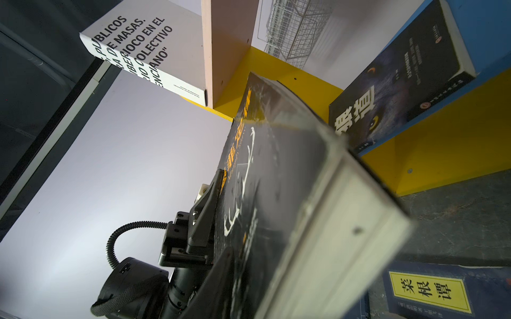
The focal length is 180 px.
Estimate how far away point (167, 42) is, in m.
0.32
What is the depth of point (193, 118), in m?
0.74
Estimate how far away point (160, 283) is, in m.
0.23
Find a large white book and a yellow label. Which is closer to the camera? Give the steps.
Large white book: at (146, 37), depth ≈ 31.6 cm
Yellow label: at (440, 291), depth ≈ 22.7 cm
Depths: 22.7 < 31.6
Closer: yellow label
